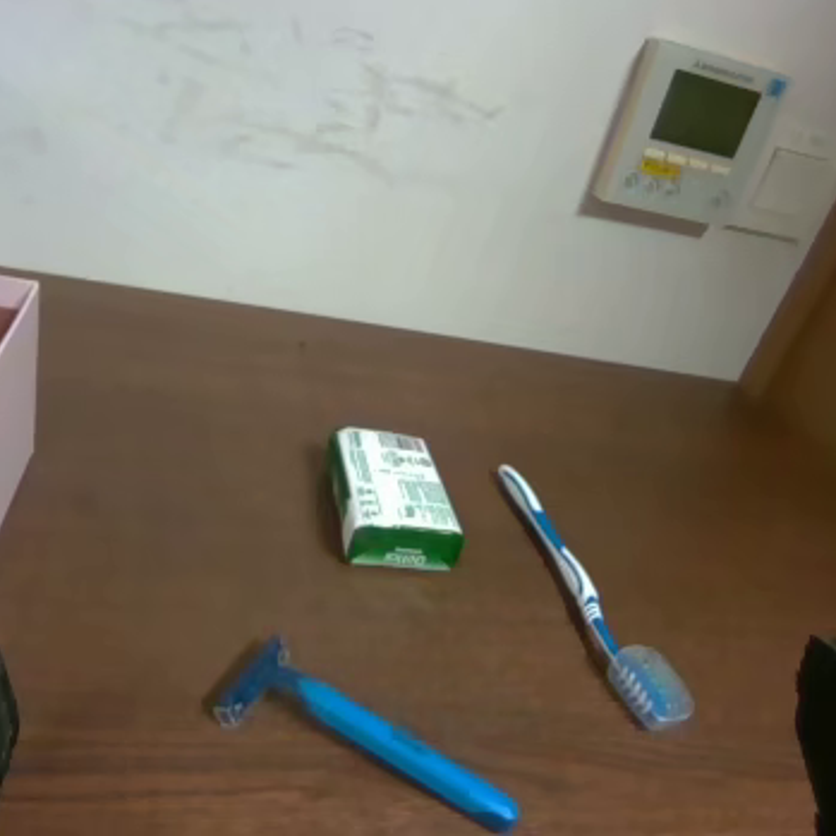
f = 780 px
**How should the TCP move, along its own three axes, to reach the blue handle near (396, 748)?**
0.3 cm right, 16.2 cm down, 13.3 cm forward

